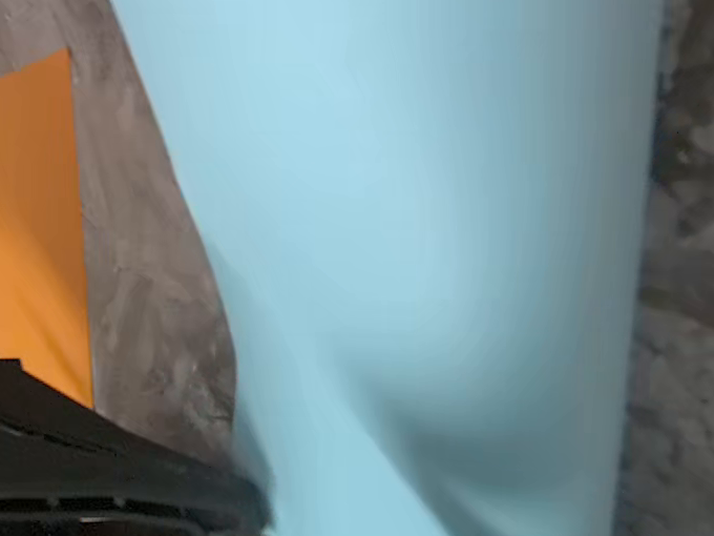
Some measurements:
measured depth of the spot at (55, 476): 15 centimetres
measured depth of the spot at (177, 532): 17 centimetres
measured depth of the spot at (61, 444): 16 centimetres
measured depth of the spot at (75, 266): 26 centimetres
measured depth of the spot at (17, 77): 28 centimetres
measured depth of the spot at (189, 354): 20 centimetres
